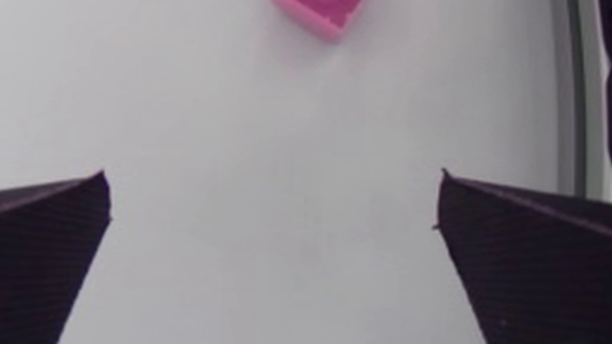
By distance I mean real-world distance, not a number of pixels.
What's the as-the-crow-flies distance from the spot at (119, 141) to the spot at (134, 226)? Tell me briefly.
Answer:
Estimated: 3.5 cm.
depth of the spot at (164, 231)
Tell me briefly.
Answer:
20.6 cm or so.
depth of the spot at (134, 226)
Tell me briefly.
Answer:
It's 20.6 cm away.
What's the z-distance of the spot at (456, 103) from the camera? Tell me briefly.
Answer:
I'd say 21.0 cm.
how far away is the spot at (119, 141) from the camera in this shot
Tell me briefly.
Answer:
Close to 20.5 cm.
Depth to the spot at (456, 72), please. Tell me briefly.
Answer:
Roughly 21.0 cm.
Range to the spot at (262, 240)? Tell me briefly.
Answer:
Looks like 20.7 cm.
